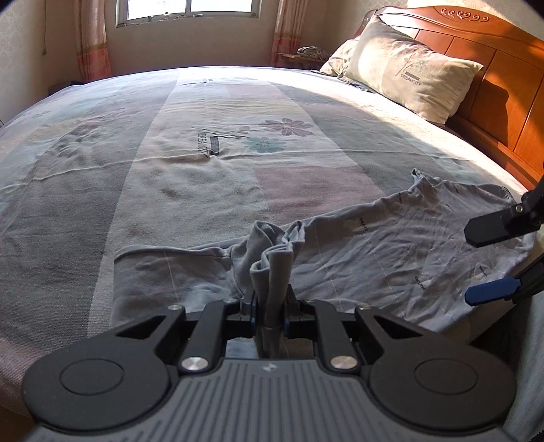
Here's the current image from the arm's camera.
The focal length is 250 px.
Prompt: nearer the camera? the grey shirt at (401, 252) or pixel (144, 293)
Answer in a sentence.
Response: The grey shirt at (401, 252) and pixel (144, 293) differ in depth, and the closer of them is pixel (144, 293).

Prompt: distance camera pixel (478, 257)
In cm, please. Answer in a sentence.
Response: From the lens, pixel (478, 257) is about 24.3 centimeters away.

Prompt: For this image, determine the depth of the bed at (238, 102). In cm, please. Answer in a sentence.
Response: Seen from the camera, the bed at (238, 102) lies at a depth of 57.8 centimeters.

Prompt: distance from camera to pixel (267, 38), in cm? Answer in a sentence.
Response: Pixel (267, 38) lies at roughly 198.2 centimeters from the camera.

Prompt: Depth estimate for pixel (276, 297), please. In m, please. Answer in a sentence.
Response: From the viewpoint of this photo, pixel (276, 297) is 0.114 meters away.

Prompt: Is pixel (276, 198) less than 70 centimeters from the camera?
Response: Yes.

